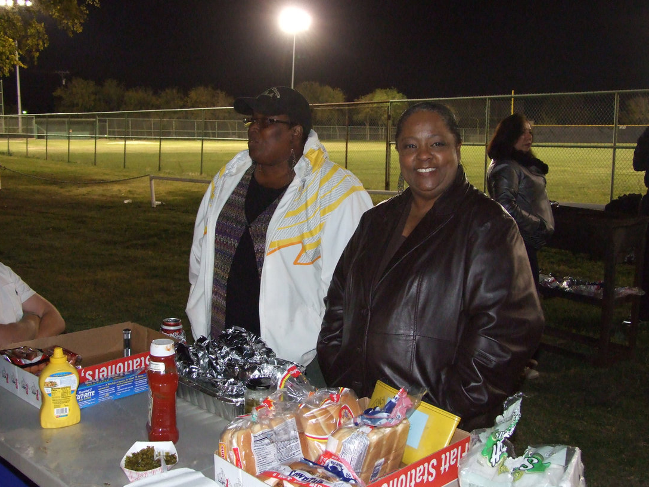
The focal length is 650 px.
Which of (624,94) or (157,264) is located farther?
(624,94)

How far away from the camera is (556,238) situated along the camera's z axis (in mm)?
5709

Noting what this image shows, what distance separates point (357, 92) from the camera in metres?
69.2

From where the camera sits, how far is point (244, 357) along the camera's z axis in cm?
224

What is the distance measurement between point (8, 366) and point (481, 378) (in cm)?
167

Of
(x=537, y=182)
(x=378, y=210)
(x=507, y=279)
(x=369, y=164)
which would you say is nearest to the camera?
(x=507, y=279)

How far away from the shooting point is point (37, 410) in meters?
2.21

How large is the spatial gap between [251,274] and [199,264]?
0.45 metres

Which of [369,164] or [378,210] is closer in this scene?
[378,210]

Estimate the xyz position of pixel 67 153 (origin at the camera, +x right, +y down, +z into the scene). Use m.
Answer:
(-11.72, -4.11, 29.56)

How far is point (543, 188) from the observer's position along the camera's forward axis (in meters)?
5.30

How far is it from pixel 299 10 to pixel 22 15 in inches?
363

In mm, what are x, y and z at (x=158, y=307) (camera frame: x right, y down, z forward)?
(-1874, 721, 7330)

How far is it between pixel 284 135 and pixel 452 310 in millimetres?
1273

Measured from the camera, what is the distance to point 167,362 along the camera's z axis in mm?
1898

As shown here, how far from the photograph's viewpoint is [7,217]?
13479 mm

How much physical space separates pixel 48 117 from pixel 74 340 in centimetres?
3577

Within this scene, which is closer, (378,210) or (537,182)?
(378,210)

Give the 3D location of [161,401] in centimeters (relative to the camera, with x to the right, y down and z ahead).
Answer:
(-49, 48, 197)

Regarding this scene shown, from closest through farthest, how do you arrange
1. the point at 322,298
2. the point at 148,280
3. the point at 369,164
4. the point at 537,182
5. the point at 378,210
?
the point at 378,210 → the point at 322,298 → the point at 537,182 → the point at 148,280 → the point at 369,164

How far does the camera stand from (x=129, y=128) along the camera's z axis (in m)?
27.5

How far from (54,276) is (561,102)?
10.2m

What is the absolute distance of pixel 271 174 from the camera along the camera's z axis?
9.91 feet
